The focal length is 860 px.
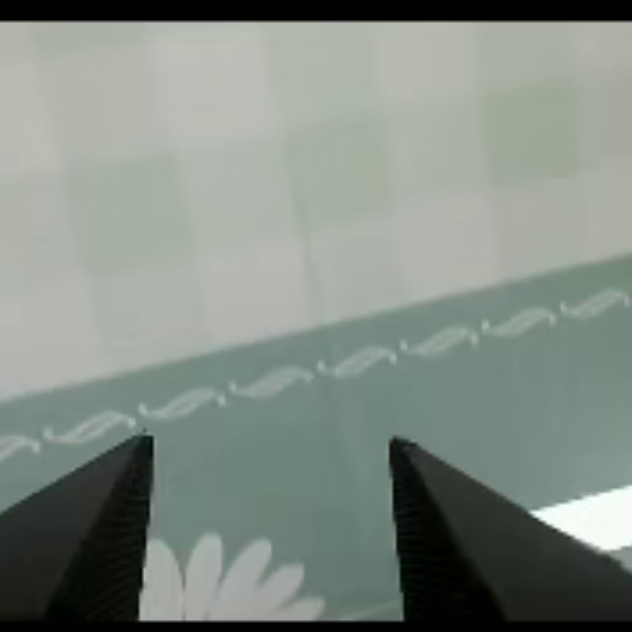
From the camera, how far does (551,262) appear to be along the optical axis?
0.35 meters

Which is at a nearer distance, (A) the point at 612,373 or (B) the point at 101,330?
(B) the point at 101,330

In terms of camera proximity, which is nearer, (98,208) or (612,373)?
(98,208)

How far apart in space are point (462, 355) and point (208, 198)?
0.12m

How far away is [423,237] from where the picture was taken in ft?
1.10

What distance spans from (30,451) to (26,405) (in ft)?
0.06

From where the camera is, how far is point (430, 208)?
1.094 feet

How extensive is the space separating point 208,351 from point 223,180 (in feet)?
0.21

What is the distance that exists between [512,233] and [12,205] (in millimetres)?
190

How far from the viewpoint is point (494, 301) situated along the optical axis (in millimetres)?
349

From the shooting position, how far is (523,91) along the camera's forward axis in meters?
0.34

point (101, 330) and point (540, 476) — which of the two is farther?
point (540, 476)

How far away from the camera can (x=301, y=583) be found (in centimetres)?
35.1

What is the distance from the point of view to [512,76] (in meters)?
0.33

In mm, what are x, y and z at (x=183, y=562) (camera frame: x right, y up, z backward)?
(-52, -97, -334)

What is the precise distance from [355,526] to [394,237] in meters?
0.12

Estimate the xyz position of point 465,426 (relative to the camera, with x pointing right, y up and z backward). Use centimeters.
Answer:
(6.2, -4.6, -35.7)

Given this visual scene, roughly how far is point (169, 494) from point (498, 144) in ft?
0.61

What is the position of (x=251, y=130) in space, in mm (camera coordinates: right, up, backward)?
(-23, 67, -308)

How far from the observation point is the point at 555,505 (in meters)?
0.38

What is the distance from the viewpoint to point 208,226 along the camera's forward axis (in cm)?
31.1
